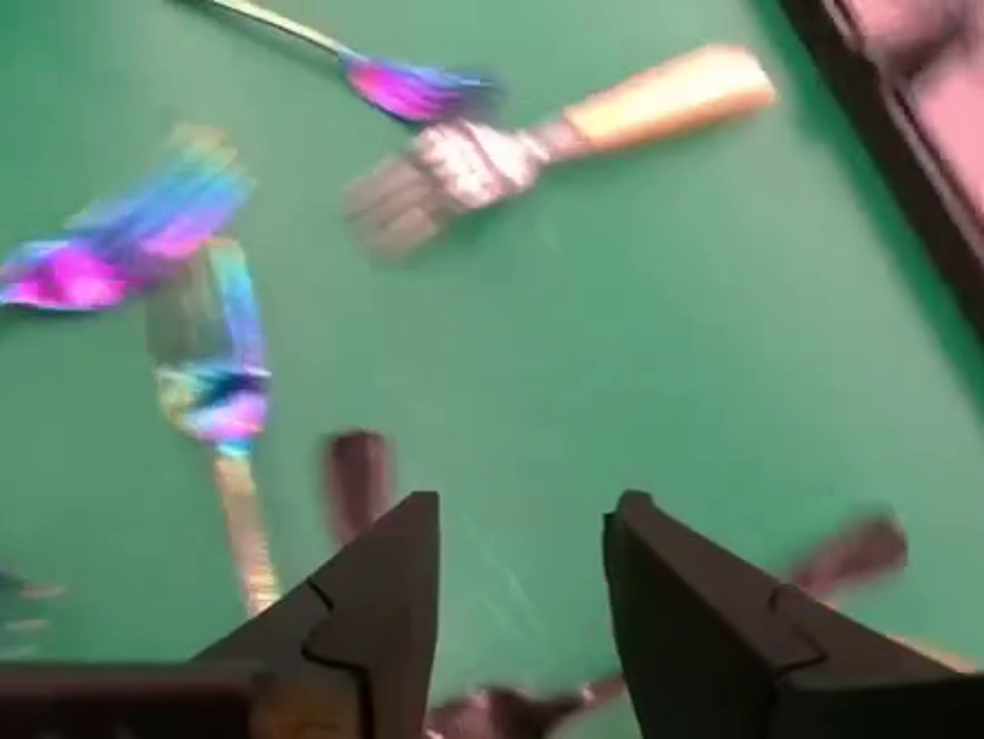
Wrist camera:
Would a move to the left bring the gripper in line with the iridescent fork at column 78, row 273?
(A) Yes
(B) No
(A) Yes
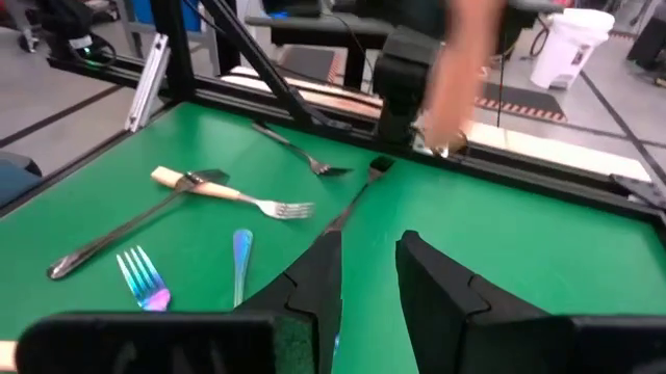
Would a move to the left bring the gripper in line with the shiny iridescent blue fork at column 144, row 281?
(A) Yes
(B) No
(A) Yes
